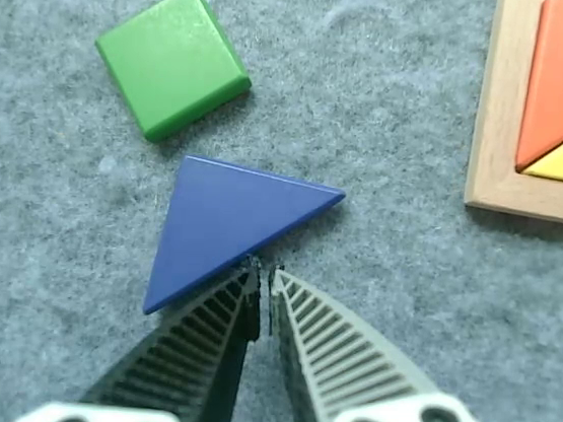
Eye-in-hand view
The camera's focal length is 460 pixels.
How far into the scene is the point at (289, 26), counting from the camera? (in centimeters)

Somewhere near 14.1 centimeters.

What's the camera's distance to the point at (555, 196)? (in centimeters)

Estimated at 12.0 centimeters.

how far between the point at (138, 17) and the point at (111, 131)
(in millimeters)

My estimate is 35 millimeters.

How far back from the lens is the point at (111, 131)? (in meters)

0.143 meters from the camera.

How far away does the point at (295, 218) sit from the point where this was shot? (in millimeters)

I'd estimate 125 millimeters.

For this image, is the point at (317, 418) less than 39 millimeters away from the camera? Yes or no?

no

